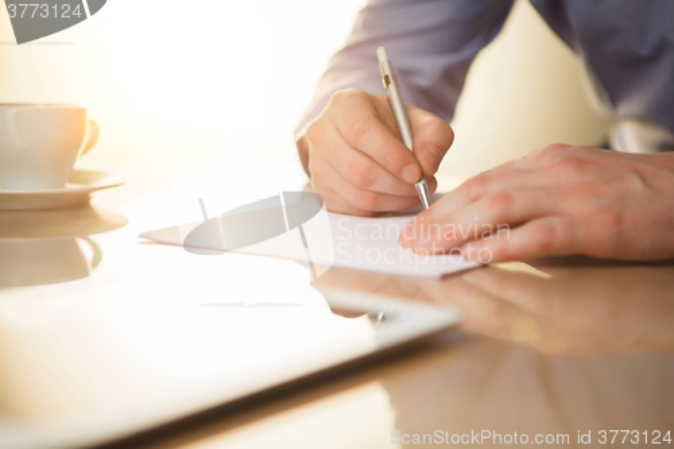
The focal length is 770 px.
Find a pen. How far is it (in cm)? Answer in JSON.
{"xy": [401, 115], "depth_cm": 66.0}
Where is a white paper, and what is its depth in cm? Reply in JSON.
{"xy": [340, 246], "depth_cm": 54.7}
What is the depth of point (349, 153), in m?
0.649
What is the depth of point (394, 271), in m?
0.490
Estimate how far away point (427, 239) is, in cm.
52.9
